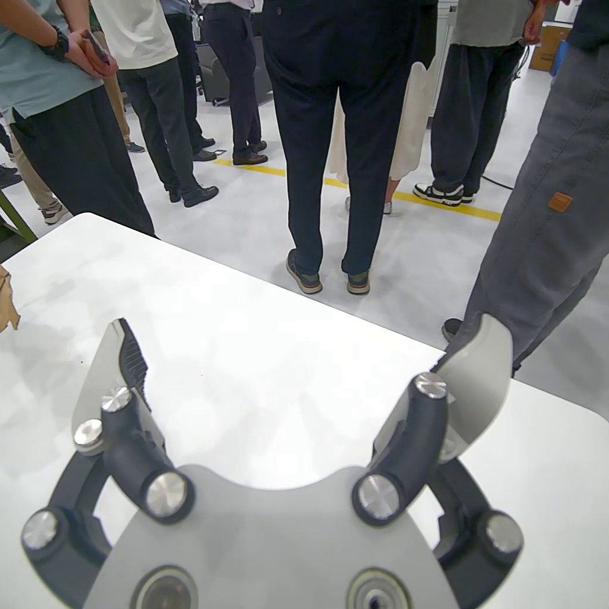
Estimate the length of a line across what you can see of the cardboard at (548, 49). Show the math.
Real size ≈ 60.1 cm
Opposite edges: (541, 69), (558, 23)
Apparent size = √((558 - 541)² + (69 - 23)²) = 49 px
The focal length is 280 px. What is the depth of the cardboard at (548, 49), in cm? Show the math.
Distance from the camera = focal length · real size / apparent size = 280 · 60.1 / 49 = 343.4 cm
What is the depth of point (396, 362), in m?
0.342
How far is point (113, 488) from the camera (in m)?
0.279
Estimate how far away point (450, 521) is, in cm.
7.0
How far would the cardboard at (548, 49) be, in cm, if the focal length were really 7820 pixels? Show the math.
Distance from the camera = focal length · real size / apparent size = 7820 · 60.1 / 49 = 9591.5 cm
